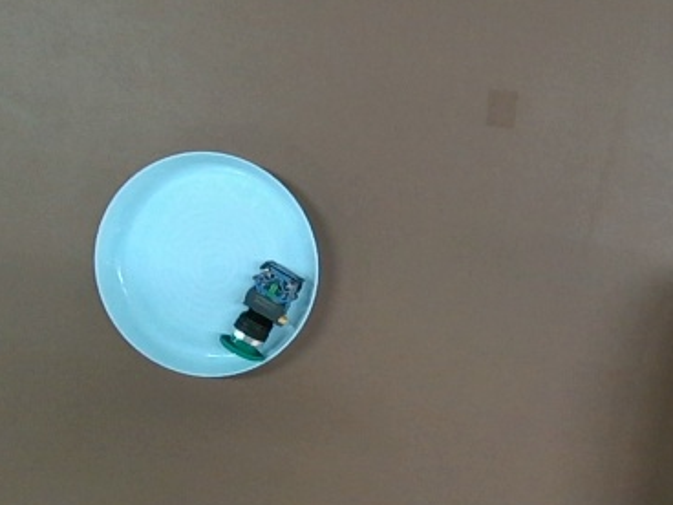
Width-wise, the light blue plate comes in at 18.2 cm.
